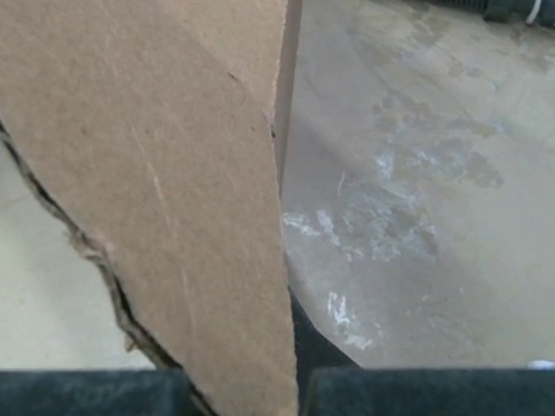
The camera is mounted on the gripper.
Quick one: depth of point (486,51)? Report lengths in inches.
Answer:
21.9 inches
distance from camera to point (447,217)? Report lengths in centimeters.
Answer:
45.2 centimeters
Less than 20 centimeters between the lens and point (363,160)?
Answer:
No
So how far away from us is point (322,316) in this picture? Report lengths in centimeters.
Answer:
41.3 centimeters
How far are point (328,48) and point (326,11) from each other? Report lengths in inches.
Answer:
2.3 inches
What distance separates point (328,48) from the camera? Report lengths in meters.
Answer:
0.574 meters
